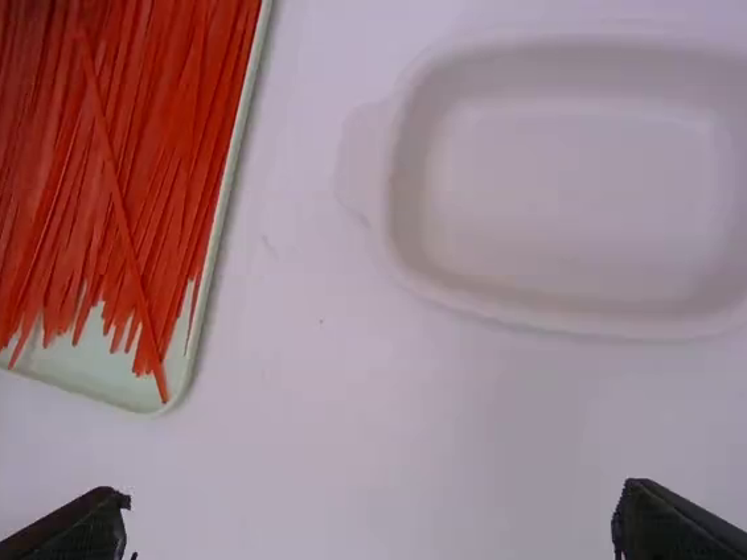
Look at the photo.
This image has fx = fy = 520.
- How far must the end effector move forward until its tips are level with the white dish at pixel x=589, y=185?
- 213mm.
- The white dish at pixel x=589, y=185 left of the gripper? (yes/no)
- No.
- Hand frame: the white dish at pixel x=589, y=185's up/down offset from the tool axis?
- 18mm up.
